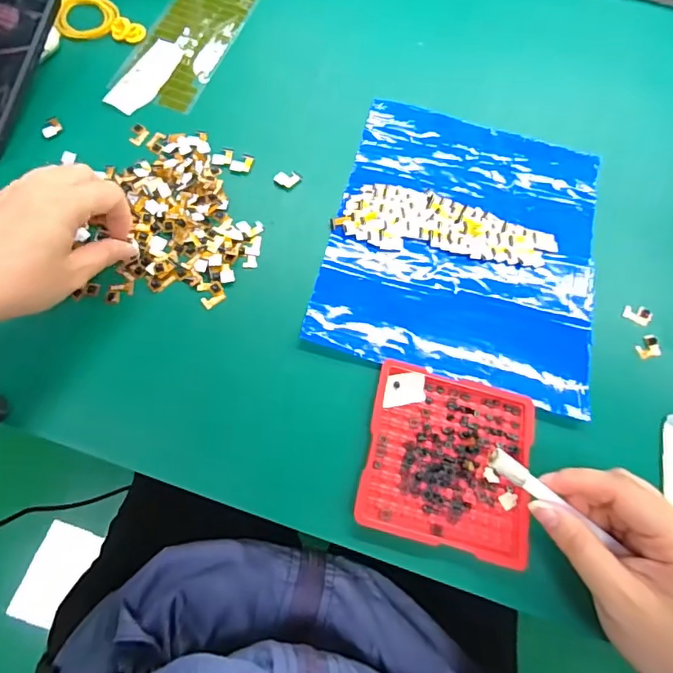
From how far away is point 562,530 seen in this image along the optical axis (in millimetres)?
290

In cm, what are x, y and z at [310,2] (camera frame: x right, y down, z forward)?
(-2.4, -32.0, 45.3)

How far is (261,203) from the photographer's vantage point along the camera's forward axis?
37.7cm

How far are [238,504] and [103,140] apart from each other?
11.38 inches

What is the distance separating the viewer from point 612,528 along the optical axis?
1.018ft

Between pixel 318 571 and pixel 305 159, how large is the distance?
302 mm

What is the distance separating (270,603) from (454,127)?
1.262 feet

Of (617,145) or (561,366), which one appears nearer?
(561,366)

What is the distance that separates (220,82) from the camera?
412 mm

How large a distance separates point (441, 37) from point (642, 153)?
0.205 m

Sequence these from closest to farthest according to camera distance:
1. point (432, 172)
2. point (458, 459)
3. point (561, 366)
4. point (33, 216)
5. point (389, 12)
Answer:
point (33, 216) → point (458, 459) → point (561, 366) → point (432, 172) → point (389, 12)

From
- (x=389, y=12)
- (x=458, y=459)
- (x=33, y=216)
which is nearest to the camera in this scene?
(x=33, y=216)

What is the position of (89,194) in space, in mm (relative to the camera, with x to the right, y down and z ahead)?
(-144, -83, 282)

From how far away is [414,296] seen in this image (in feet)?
1.201

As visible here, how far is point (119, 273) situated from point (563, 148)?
369 mm

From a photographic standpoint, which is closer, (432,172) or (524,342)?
(524,342)

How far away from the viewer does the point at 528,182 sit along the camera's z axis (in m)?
0.414

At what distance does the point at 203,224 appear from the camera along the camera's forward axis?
0.361 m

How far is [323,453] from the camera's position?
0.329 meters

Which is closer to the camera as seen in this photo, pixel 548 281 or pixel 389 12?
pixel 548 281

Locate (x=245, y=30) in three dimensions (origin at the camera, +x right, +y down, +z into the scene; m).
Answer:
(-0.083, -0.280, 0.433)

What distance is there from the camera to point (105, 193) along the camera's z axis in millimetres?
292

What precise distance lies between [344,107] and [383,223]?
0.393ft
